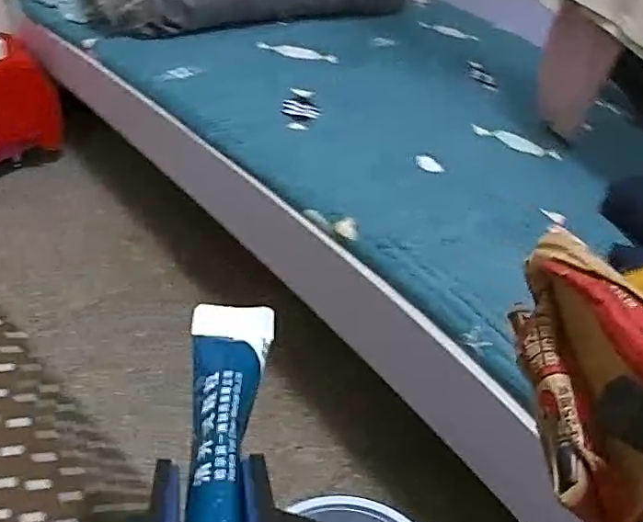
> What distance separates the spot at pixel (109, 65) from the camera?
42.7 inches
> Is the spot at pixel (161, 73) at less than 30 inches from the camera?
no
> Please determine whether the spot at pixel (535, 471) is closer to the camera than the spot at pixel (129, 219).
yes
> Guess how far the spot at pixel (562, 166) is from the lens.
38.9 inches
